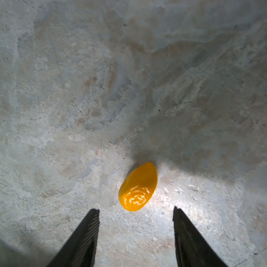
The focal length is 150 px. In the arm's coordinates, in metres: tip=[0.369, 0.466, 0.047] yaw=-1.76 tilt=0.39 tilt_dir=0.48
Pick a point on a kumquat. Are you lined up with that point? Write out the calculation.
Kumquat: at (138, 187)
Where the gripper would land: (139, 200)
Error right in the picture ~ -0.001 m
Error up in the picture ~ 0.010 m
Picture right, in the arm's axes = (cos(yaw), sin(yaw)) = (cos(-1.76), sin(-1.76)) = (-0.188, -0.982)
Picture up, in the arm's axes = (-sin(yaw), cos(yaw)) = (0.982, -0.188)
Move = error right * picture right + error up * picture up = -0.001 * (-0.188, -0.982) + 0.010 * (0.982, -0.188) = (0.010, -0.001) m
New position = tip + move = (0.369, 0.466) + (0.010, -0.001) = (0.379, 0.465) m
Length of the move = sqrt(0.010**2 + (-0.001)**2) = 0.010 m
Lined up (within 0.02 m)? 0.010 < 0.02, so yes
